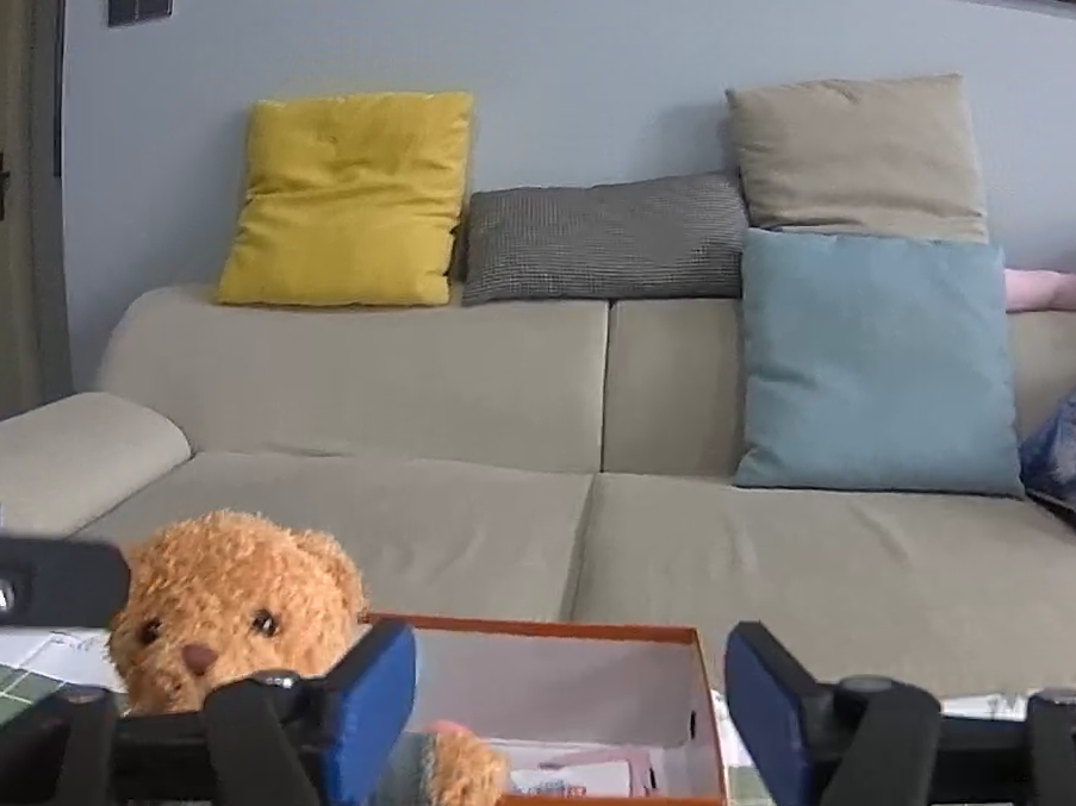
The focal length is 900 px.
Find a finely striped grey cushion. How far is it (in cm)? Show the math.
Pixel: (655, 236)
Endpoints: (466, 241), (742, 234)
Apparent span = √((742 − 466)² + (241 − 234)²) = 276 px
True span ≈ 46.5 cm
Depth = focal length × true span / apparent span = 900 × 46.5 / 276 = 151.6 cm
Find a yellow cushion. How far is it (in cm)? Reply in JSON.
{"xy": [358, 182], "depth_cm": 149.5}
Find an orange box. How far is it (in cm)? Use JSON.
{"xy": [622, 687], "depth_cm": 65.7}
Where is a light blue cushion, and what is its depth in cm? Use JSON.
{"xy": [874, 343], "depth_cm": 126.7}
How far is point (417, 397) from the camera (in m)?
1.44
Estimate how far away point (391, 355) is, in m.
1.45
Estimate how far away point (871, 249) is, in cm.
132.6
